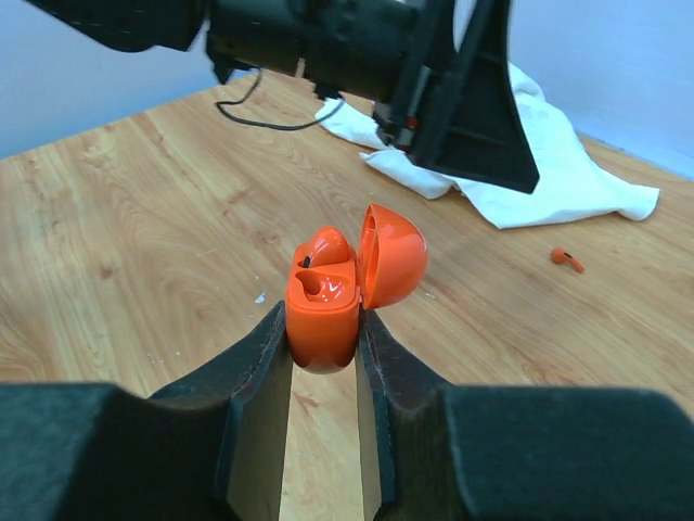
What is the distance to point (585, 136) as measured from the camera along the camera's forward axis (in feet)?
1.864

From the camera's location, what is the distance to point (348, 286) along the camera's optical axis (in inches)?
4.73

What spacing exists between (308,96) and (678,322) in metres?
0.582

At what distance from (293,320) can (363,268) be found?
2.7cm

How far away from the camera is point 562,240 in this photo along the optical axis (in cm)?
43.1

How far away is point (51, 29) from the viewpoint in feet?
1.928

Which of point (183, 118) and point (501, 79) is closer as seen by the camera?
point (501, 79)

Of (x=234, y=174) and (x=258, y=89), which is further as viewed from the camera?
(x=258, y=89)

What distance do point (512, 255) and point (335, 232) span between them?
0.334 meters

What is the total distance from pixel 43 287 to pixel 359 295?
0.444m

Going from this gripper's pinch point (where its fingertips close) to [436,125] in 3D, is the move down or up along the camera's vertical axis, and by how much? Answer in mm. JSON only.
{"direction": "up", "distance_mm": 89}

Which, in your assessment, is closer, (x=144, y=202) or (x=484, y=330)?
(x=484, y=330)

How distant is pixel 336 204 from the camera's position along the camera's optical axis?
19.41 inches

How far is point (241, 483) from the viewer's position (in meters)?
0.068

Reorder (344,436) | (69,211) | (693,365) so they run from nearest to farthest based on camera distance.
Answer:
1. (344,436)
2. (693,365)
3. (69,211)

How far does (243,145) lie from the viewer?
0.598m

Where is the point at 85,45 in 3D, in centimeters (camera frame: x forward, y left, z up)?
(61.9, 38.4, 31.5)

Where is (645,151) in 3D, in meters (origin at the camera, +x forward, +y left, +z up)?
(0.540, -0.391, 0.137)

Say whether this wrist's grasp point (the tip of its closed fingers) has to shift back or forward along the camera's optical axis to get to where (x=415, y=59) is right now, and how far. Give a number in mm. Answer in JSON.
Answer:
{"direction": "forward", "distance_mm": 77}

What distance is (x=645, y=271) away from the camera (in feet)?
1.300

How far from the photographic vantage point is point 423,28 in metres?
0.219

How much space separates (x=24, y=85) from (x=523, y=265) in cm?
71.6

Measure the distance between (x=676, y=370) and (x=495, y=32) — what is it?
29.7 centimetres

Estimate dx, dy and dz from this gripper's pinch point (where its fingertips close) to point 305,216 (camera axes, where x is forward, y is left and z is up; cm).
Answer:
(33.3, 3.8, 6.6)

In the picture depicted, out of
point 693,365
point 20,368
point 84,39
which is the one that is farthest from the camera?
point 84,39

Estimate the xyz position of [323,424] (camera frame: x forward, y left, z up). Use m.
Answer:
(0.314, 0.015, -0.125)

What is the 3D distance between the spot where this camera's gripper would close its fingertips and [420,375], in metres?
0.067
